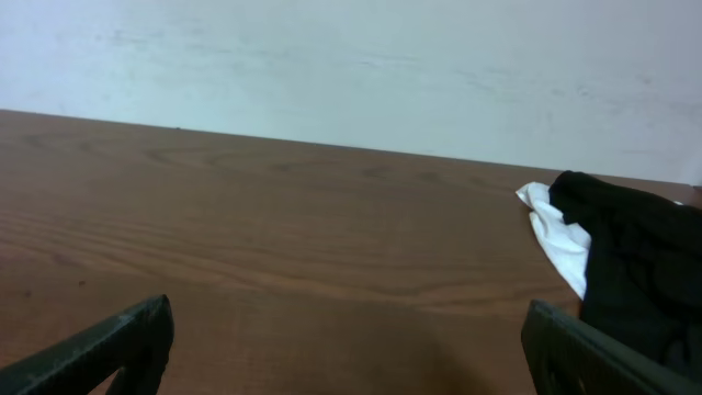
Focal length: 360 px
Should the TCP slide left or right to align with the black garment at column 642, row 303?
Pretty sure it's right.
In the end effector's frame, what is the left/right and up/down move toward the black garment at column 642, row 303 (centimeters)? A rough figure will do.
The gripper should go 27 centimeters to the right and 15 centimeters down.
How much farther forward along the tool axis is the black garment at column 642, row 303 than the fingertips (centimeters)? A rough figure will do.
About 19 centimeters.
